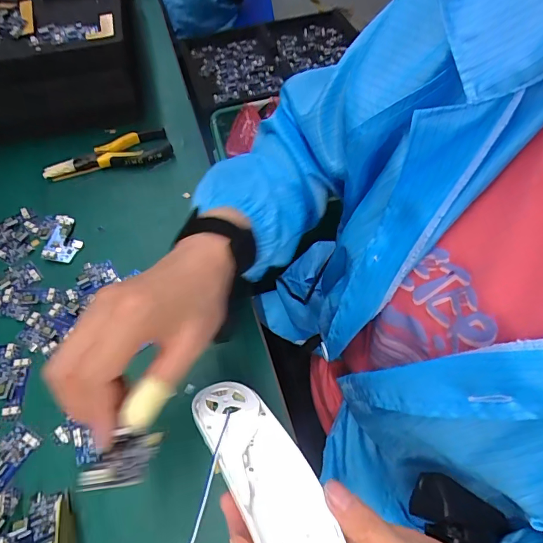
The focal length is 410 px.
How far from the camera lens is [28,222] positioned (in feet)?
1.615

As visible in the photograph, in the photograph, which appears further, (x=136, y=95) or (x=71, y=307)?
(x=136, y=95)

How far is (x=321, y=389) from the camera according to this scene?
492 millimetres

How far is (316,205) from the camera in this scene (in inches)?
16.27

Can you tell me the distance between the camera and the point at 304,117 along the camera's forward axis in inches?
14.03

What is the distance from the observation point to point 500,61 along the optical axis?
0.654ft

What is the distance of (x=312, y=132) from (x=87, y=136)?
0.399 meters

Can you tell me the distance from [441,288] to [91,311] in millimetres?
212

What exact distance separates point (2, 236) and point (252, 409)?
1.242 ft

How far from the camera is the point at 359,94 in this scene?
29.1cm

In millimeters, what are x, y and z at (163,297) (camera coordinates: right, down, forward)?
(-64, 16, 244)

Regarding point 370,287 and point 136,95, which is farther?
point 136,95

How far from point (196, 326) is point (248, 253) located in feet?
0.289

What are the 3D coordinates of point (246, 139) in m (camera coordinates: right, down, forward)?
(-0.049, -0.261, 0.811)

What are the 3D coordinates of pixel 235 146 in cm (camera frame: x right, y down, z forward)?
(-7.2, -25.3, 83.0)

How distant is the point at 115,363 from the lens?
0.222 meters

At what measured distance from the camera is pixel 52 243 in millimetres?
469

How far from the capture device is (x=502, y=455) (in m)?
0.227

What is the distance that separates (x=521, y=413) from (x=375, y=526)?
0.332ft

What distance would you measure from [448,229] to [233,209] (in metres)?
0.158

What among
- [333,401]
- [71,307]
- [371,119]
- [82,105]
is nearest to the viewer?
[371,119]

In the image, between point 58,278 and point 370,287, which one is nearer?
point 370,287

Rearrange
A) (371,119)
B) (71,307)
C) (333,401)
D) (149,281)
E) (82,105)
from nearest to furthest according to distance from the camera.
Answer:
(149,281) → (371,119) → (71,307) → (333,401) → (82,105)
